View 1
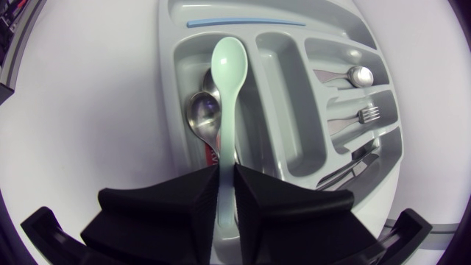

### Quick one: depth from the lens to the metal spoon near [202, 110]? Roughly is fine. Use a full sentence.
Seen from the camera, the metal spoon near [202, 110] lies at a depth of 128 mm.

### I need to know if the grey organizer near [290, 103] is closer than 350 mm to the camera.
yes

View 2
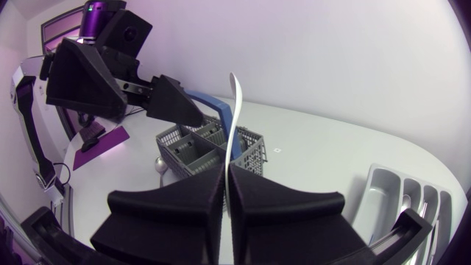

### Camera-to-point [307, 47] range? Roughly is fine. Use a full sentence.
The estimated depth of point [307, 47] from the camera is 509 mm.

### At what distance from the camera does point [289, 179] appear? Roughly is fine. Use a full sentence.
From the look of it, point [289, 179] is 348 mm from the camera.

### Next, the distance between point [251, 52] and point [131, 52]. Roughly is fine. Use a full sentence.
The segment joining point [251, 52] and point [131, 52] has a length of 631 mm.

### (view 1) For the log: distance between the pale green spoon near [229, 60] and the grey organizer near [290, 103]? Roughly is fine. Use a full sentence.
A string stretched from the pale green spoon near [229, 60] to the grey organizer near [290, 103] would measure 75 mm.

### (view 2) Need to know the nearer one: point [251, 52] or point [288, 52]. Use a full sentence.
Between point [288, 52] and point [251, 52], the nearer to the camera turns out to be point [288, 52].

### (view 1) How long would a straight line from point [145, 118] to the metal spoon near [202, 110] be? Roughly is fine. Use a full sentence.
The distance separating point [145, 118] and the metal spoon near [202, 110] is roughly 51 mm.

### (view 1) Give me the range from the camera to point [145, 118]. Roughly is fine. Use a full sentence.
Point [145, 118] has a depth from the camera of 129 mm.

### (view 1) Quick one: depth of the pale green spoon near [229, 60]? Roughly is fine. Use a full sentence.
The distance between the camera and the pale green spoon near [229, 60] comes out to 113 mm.

